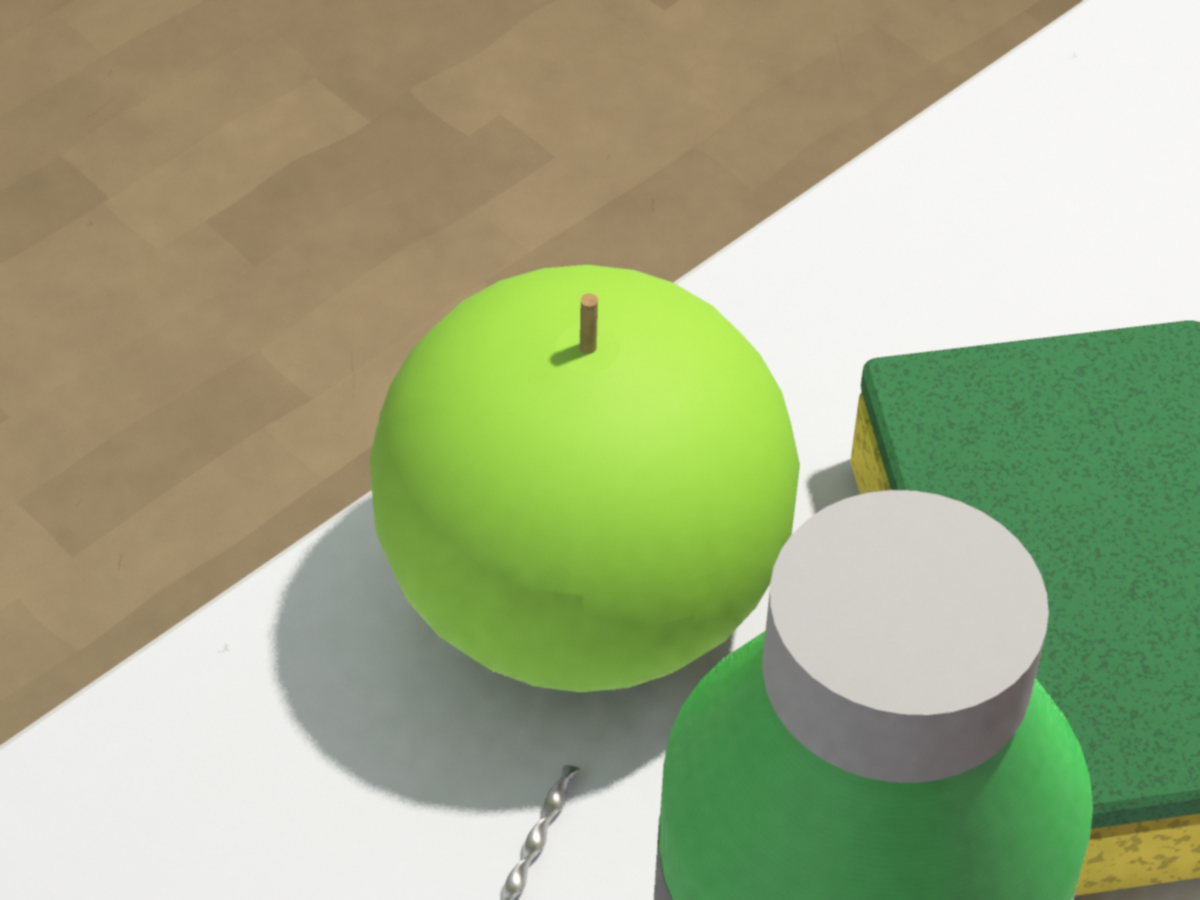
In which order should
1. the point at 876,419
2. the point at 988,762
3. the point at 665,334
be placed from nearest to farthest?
the point at 988,762, the point at 665,334, the point at 876,419

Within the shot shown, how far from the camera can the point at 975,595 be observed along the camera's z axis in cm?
32.3

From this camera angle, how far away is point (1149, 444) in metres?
0.461

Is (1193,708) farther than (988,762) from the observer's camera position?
Yes

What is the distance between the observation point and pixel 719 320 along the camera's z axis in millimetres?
441

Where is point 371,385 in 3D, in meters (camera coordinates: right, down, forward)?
(-0.130, -0.037, 1.701)

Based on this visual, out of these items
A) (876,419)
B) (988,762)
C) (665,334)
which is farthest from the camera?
(876,419)

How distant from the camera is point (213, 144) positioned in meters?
1.819

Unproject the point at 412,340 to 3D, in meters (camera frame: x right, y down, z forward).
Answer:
(-0.108, -0.063, 1.723)

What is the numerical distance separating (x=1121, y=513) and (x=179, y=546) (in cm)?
121.4

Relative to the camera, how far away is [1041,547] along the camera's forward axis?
0.448m

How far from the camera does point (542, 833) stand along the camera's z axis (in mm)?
442

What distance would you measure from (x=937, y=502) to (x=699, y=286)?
0.614 ft

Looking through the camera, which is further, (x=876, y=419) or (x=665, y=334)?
(x=876, y=419)

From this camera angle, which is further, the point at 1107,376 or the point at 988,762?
the point at 1107,376

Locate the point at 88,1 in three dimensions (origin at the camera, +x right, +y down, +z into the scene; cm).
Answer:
(-32.4, -28.4, 189.7)

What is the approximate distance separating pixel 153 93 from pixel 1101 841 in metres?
1.488

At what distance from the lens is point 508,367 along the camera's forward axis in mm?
425

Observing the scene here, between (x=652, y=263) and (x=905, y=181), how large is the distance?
1236mm

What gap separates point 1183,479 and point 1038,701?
0.413ft

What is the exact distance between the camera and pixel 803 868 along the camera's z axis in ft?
1.090

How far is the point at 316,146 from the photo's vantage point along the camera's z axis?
1.820 meters

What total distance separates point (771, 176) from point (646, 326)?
1393mm
